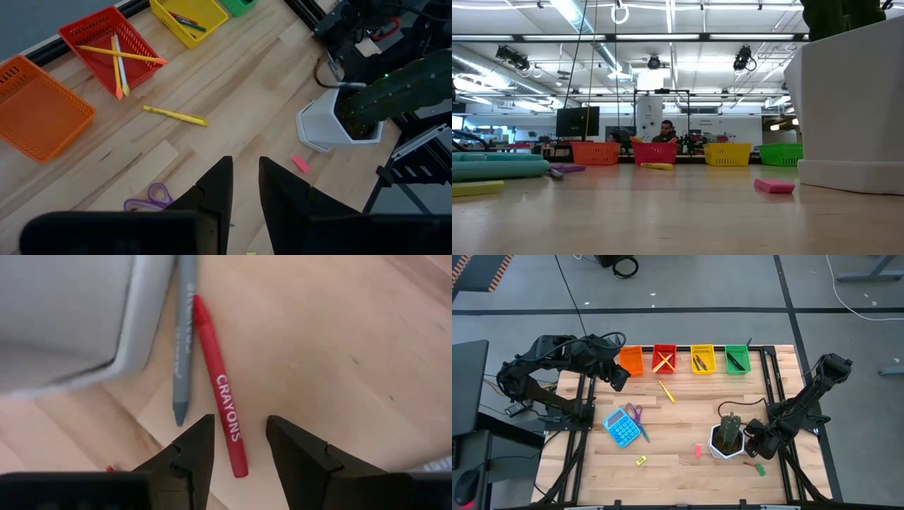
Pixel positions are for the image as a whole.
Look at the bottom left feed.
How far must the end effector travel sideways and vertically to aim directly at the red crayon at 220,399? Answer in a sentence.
The offset is 12 millimetres left and 14 millimetres up.
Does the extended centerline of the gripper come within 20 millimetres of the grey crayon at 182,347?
No
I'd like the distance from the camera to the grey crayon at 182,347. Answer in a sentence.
It's about 98 millimetres away.
